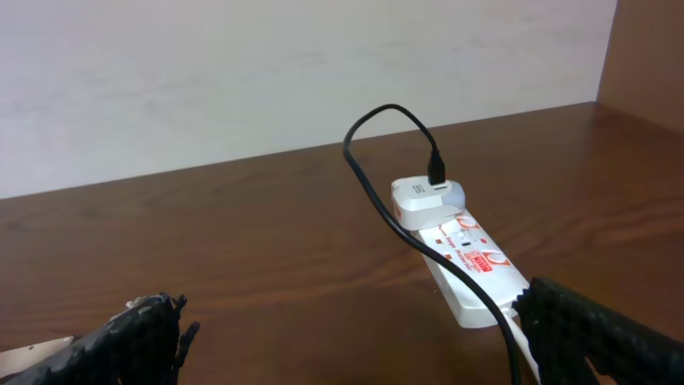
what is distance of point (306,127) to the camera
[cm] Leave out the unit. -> 59.5
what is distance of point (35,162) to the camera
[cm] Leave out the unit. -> 56.5
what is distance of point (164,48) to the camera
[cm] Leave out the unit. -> 50.1
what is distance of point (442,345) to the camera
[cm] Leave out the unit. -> 26.5
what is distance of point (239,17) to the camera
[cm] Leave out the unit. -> 49.8
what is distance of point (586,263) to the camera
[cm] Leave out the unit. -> 31.9
